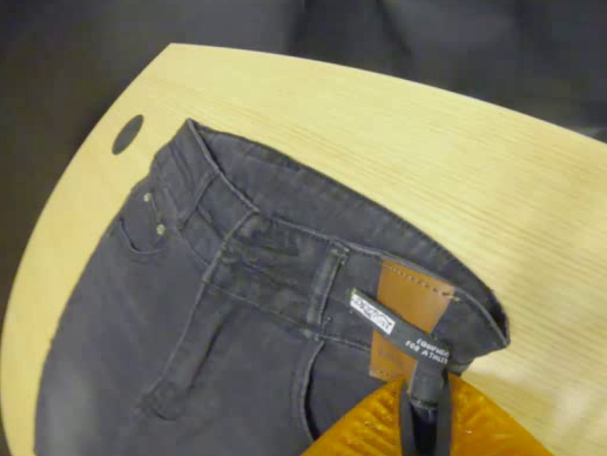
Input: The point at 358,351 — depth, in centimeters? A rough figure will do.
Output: about 17cm
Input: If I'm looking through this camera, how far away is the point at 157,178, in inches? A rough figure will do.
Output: about 12in
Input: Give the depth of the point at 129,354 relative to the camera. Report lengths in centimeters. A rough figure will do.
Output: about 26cm
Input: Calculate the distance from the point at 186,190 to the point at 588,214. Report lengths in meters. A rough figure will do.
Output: about 0.27m
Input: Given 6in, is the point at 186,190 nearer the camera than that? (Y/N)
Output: N
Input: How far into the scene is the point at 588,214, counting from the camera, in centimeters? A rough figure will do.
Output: about 14cm
